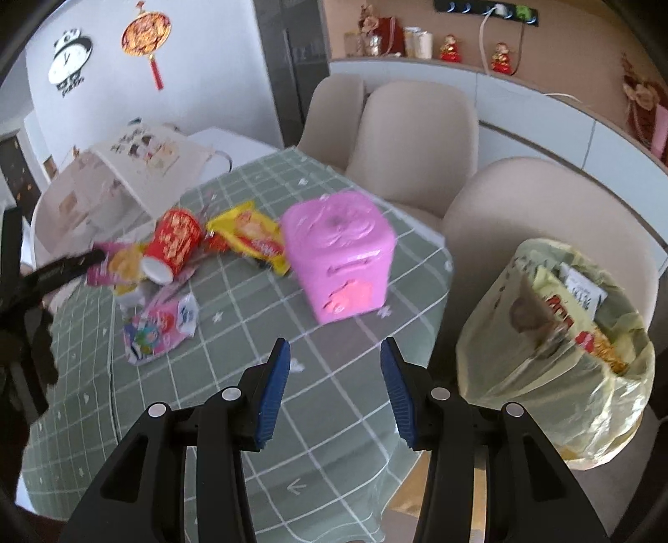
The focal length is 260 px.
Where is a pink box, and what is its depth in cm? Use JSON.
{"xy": [339, 242], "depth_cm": 17.8}
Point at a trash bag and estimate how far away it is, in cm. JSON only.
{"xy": [518, 351], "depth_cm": 16.2}
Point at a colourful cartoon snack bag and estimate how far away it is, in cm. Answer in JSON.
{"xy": [251, 234], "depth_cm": 29.9}
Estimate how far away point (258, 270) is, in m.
0.298
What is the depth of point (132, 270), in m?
0.275
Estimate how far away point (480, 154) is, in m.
0.734
